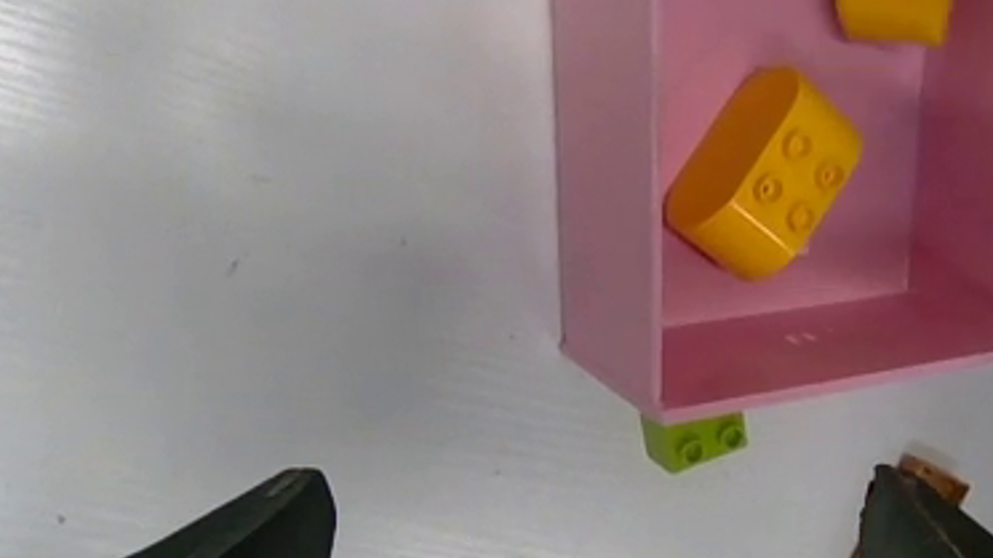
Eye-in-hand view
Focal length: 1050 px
If fog creeps into the image from the top edge, which of the lime green lego located at [687, 444] or the orange-yellow lego located at [751, 196] is swallowed first?
(A) the lime green lego (B) the orange-yellow lego
(B)

Nudging the lime green lego located at [687, 444] so it sits further from the image's vertical centre line means moving it which way, left or right?
(A) left (B) right
(B)

